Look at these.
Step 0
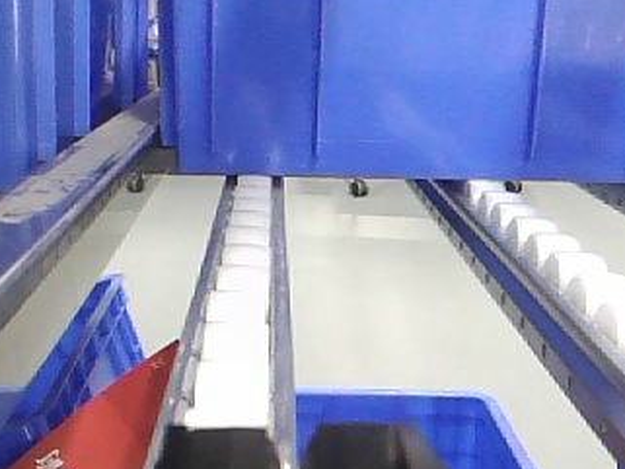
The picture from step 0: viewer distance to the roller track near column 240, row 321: 35.1 centimetres.
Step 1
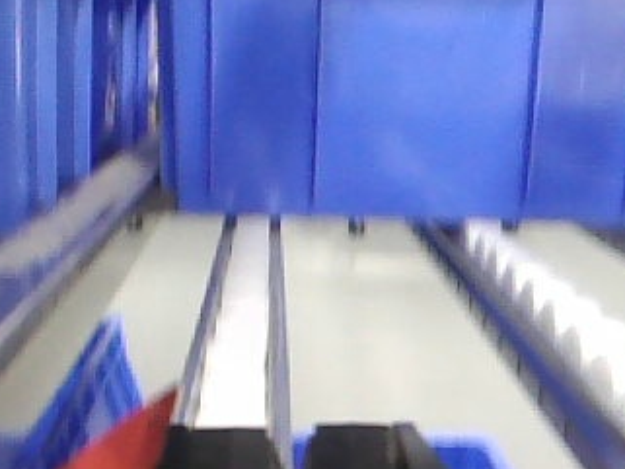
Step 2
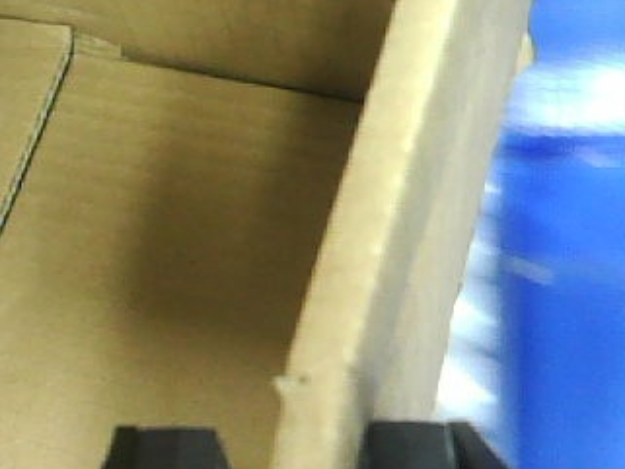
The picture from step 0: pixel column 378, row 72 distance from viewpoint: 60.5 centimetres.
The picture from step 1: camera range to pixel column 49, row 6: 52.7 centimetres.
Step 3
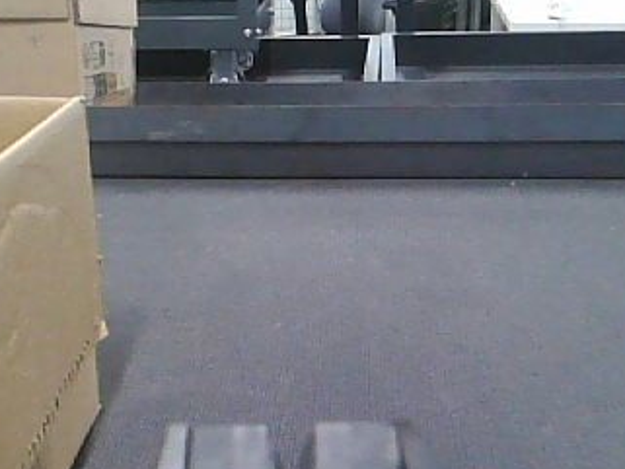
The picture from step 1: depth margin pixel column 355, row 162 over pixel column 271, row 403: 29.7 centimetres.
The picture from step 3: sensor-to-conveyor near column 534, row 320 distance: 69.2 centimetres.
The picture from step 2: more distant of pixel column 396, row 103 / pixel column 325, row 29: Pixel column 325, row 29.
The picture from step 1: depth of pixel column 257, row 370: 34.1 centimetres.
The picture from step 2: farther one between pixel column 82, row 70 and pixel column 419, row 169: Pixel column 82, row 70.
